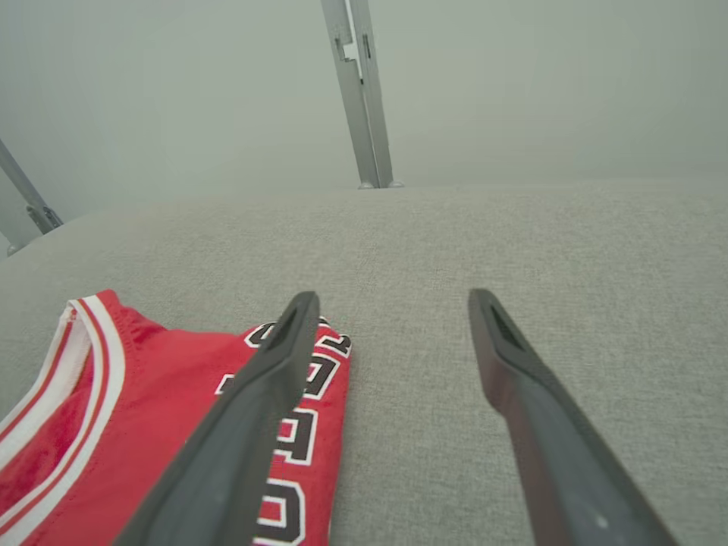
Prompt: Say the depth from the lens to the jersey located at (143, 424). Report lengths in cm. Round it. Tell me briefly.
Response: About 21 centimeters.

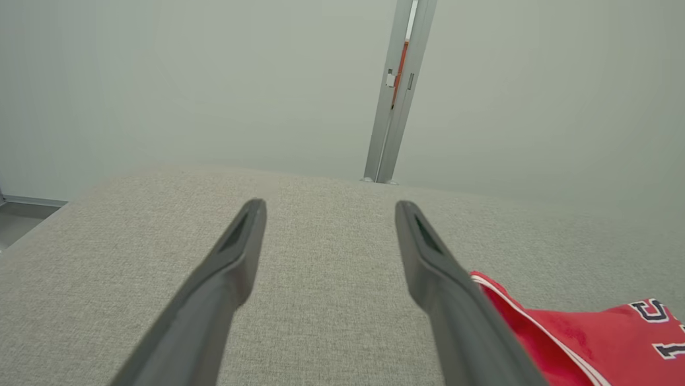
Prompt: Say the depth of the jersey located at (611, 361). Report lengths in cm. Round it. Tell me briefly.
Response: About 23 centimeters.

